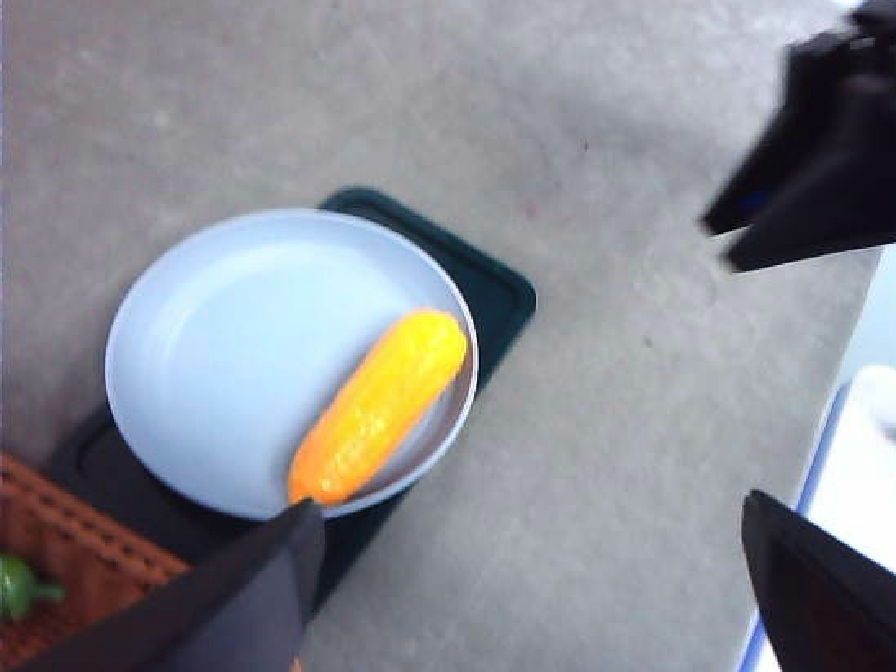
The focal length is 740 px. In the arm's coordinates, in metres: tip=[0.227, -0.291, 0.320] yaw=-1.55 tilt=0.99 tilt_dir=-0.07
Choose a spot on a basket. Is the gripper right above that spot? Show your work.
Basket: at (107, 568)
Where the gripper would land: below the picture
Error right in the picture ≈ -0.157 m
Error up in the picture ≈ 0.062 m
Picture right, in the arm's axes = (cos(yaw), sin(yaw)) = (cos(-1.55), sin(-1.55)) = (0.021, -1.000)
Picture up, in the arm's axes = (-sin(yaw), cos(yaw)) = (1.000, 0.021)
Move = error right × picture right + error up × picture up = -0.157 × (0.021, -1.000) + 0.062 × (1.000, 0.021) = (0.059, 0.158) m
New position = tip + move = (0.227, -0.291) + (0.059, 0.158) = (0.286, -0.133) m
Length of the move = √(0.059² + 0.158²) = 0.169 m
Lined up (within 0.02 m)? 0.169 ≥ 0.02, so no
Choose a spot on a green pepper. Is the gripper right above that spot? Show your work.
Green pepper: at (23, 589)
Where the gripper would land: below the picture
Error right in the picture ≈ -0.194 m
Error up in the picture ≈ 0.055 m
Picture right, in the arm's axes = (cos(yaw), sin(yaw)) = (cos(-1.55), sin(-1.55)) = (0.021, -1.000)
Picture up, in the arm's axes = (-sin(yaw), cos(yaw)) = (1.000, 0.021)
Move = error right × picture right + error up × picture up = -0.194 × (0.021, -1.000) + 0.055 × (1.000, 0.021) = (0.051, 0.195) m
New position = tip + move = (0.227, -0.291) + (0.051, 0.195) = (0.278, -0.096) m
Length of the move = √(0.051² + 0.195²) = 0.202 m
Lined up (within 0.02 m)? 0.202 ≥ 0.02, so no
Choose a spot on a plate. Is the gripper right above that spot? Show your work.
Plate: at (237, 336)
Where the gripper would land: below the picture
Error right in the picture ≈ -0.146 m
Error up in the picture ≈ 0.222 m
Picture right, in the arm's axes = (cos(yaw), sin(yaw)) = (cos(-1.55), sin(-1.55)) = (0.021, -1.000)
Picture up, in the arm's axes = (-sin(yaw), cos(yaw)) = (1.000, 0.021)
Move = error right × picture right + error up × picture up = -0.146 × (0.021, -1.000) + 0.222 × (1.000, 0.021) = (0.219, 0.151) m
New position = tip + move = (0.227, -0.291) + (0.219, 0.151) = (0.446, -0.140) m
Length of the move = √(0.219² + 0.151²) = 0.266 m
Lined up (within 0.02 m)? 0.266 ≥ 0.02, so no
